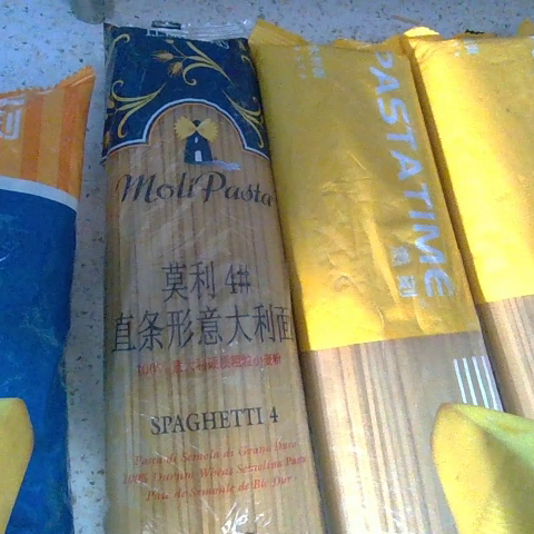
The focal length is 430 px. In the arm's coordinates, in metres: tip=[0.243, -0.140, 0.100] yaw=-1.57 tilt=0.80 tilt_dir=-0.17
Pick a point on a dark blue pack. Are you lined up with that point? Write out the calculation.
Dark blue pack: at (196, 333)
Spot straight below the gripper: (201, 417)
Gap right in the picture ≈ -0.002 m
Gap up in the picture ≈ 0.029 m
Picture right, in the arm's axes = (cos(yaw), sin(yaw)) = (cos(-1.57), sin(-1.57)) = (0.001, -1.000)
Picture up, in the arm's axes = (-sin(yaw), cos(yaw)) = (1.000, 0.001)
Move = gap right × picture right + gap up × picture up = -0.002 × (0.001, -1.000) + 0.029 × (1.000, 0.001) = (0.029, 0.002) m
New position = tip + move = (0.243, -0.140) + (0.029, 0.002) = (0.272, -0.138) m
Distance to move = √(0.029² + 0.002²) = 0.029 m
Lined up (within 0.02 m)? 0.029 ≥ 0.02, so no
